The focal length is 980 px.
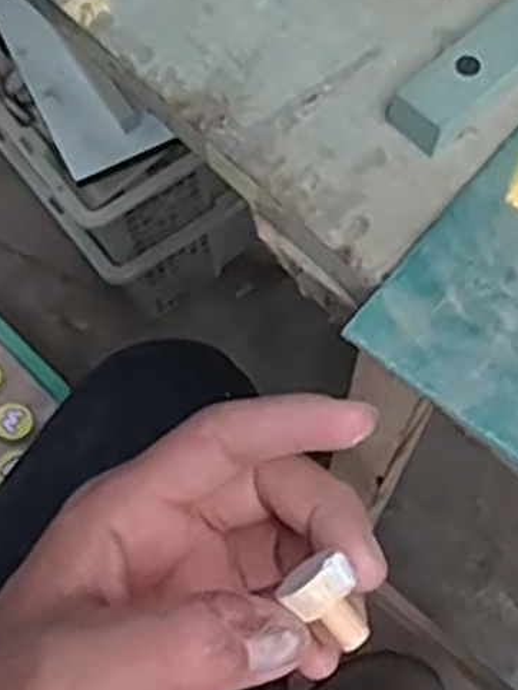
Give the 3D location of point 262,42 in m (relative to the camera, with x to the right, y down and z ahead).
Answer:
(0.001, -0.105, 0.341)

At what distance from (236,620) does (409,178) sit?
15.9cm

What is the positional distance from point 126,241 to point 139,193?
3.34 inches

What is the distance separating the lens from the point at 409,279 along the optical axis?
300 millimetres

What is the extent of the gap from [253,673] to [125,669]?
30mm

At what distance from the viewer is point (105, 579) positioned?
10.01 inches

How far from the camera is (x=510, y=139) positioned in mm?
325

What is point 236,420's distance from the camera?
0.254 meters

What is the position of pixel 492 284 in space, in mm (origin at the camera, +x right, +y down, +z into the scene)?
(71, -19, 299)

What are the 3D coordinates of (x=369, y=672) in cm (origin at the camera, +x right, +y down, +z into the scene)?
(11.1, 32.8, 98.4)

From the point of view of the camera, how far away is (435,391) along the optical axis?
0.937 ft

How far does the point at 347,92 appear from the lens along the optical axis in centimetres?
33.3

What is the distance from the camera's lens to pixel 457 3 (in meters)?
0.348

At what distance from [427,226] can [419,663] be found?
2.535 feet

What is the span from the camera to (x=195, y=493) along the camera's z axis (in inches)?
10.39

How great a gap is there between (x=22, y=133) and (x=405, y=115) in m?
0.693

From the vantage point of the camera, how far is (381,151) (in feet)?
1.064

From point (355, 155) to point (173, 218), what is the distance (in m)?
0.669
